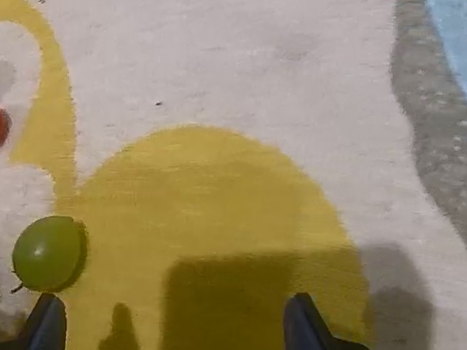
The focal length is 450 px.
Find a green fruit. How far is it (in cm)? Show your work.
Position in the image: (47, 253)
Edge pixels: (12, 254), (83, 254)
Size in pixels = 83 − 12 = 71 px
Actual size ≈ 2.9 cm
Depth = focal length × actual size ÷ size in pixels = 450 × 2.9 ÷ 71 = 18.4 cm
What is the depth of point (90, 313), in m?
0.178
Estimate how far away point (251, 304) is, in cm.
15.7
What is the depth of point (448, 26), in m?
0.112
